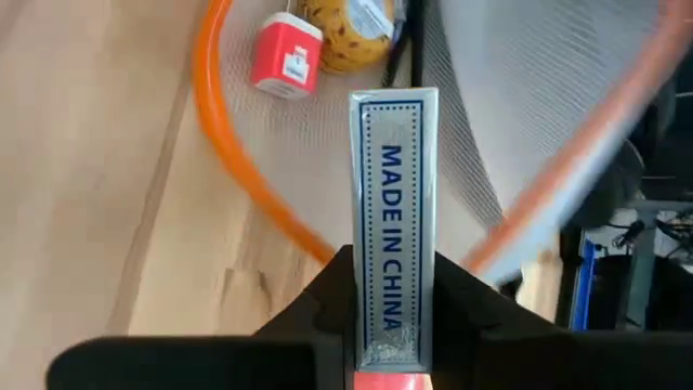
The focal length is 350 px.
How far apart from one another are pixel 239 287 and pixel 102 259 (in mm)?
77

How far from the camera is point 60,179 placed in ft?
0.535

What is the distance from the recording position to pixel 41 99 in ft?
0.518

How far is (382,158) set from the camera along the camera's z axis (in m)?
0.076

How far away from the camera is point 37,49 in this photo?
15.6cm

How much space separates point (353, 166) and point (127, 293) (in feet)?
0.552

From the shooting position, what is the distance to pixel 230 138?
0.683ft

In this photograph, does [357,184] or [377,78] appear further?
[377,78]

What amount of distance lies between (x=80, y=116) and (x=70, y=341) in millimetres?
110

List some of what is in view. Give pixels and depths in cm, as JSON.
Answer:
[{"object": "flat grey-white box", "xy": [392, 206], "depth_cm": 7.8}]

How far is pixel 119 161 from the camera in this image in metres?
0.178

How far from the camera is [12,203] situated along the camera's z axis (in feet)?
0.504

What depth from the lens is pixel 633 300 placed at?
83.24 inches

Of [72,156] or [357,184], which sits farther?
[72,156]

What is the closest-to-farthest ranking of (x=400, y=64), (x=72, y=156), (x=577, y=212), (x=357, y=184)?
(x=357, y=184) < (x=72, y=156) < (x=400, y=64) < (x=577, y=212)

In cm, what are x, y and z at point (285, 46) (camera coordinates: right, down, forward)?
(-3.8, -9.0, 20.7)

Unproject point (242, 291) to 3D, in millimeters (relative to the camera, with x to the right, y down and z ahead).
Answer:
(-69, 60, 222)

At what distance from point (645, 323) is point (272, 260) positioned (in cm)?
280.6
